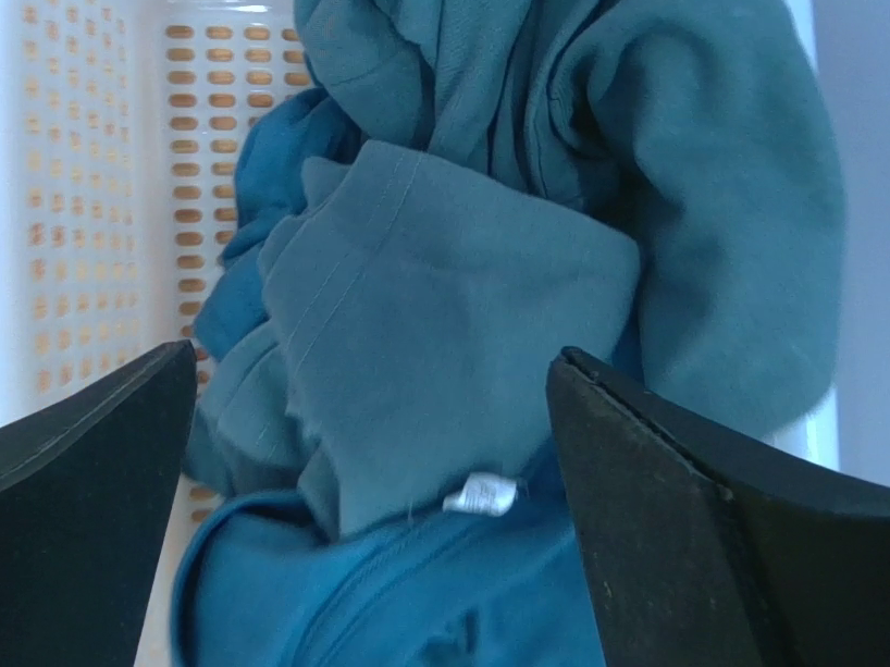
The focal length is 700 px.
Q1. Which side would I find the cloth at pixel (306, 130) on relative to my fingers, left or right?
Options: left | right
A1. left

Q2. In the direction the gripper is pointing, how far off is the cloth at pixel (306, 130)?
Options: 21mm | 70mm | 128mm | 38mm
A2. 128mm

